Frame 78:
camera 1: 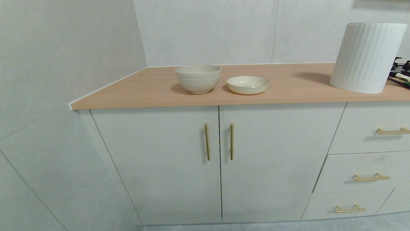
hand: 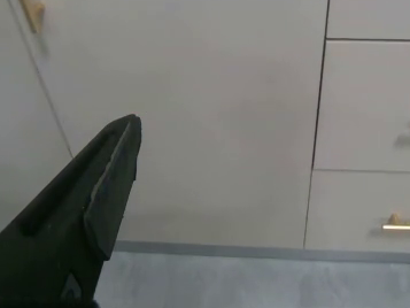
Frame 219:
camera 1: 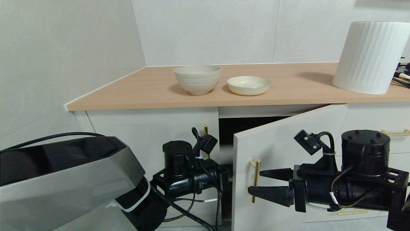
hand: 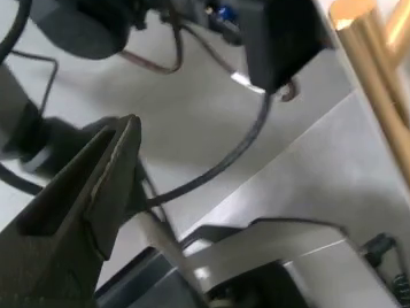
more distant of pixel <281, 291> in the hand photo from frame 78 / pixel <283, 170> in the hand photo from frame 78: pixel <281, 291> in the hand photo from frame 78
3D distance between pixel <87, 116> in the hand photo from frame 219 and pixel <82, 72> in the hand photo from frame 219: 96 mm
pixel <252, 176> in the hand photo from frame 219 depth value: 1012 mm
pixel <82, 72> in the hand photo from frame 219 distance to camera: 677 mm
